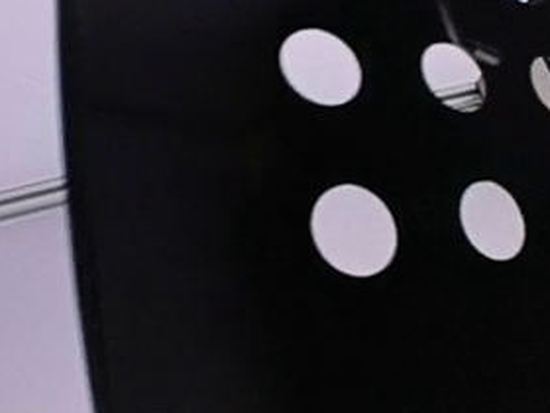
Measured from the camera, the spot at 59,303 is 82.6 cm away.
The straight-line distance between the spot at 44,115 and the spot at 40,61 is 9.7 cm.
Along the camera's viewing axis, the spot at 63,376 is 78.7 cm out.
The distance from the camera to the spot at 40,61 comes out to 63.6 cm.
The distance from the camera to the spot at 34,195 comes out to 85.7 cm.
